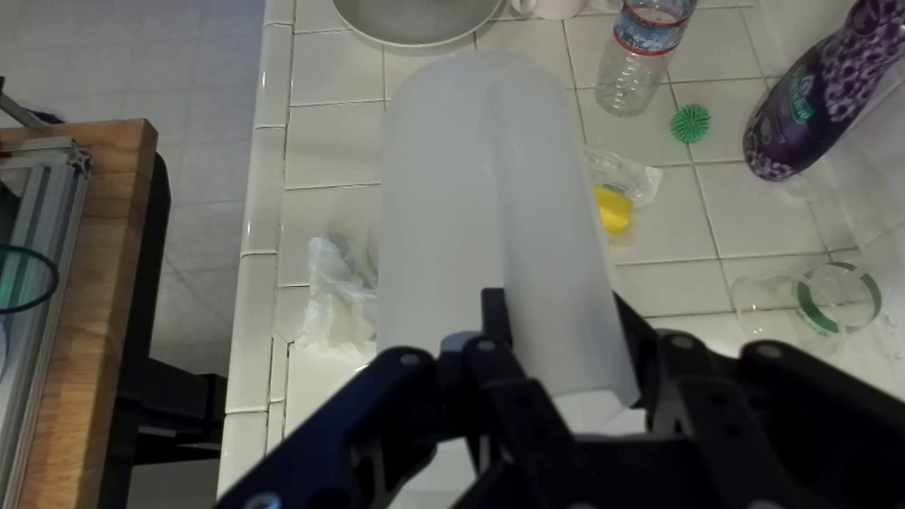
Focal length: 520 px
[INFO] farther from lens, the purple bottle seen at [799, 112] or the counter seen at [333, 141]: counter
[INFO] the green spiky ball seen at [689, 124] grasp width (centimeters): 4.0
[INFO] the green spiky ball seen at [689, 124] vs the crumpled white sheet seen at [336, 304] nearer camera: crumpled white sheet
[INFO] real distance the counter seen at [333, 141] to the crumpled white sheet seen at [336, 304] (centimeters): 19.9
